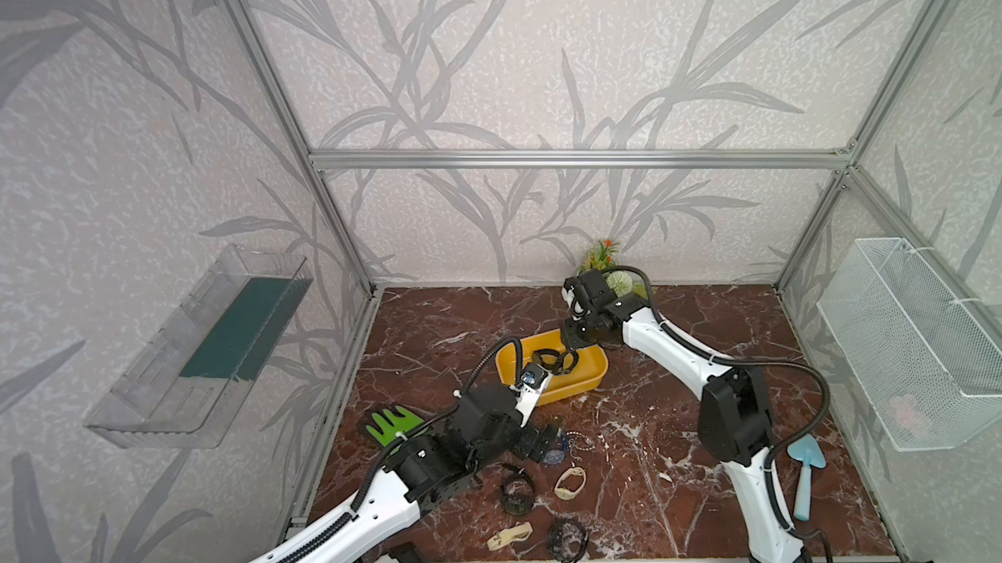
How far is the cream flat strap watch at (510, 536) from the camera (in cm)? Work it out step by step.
Endpoints: (487, 546), (533, 527)
Physical size ≈ 8.8 cm
Apparent size = √((533 - 487)² + (546 - 527)²) = 50 px
Focal length ≈ 440 px
Depth = focal length · physical size / apparent size = 440 · 8.8 / 50 = 77.4 cm
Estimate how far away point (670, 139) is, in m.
0.953
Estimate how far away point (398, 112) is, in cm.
90.2
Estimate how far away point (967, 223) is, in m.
0.723
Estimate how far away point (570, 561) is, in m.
0.783
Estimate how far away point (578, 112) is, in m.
0.907
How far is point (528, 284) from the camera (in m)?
1.255
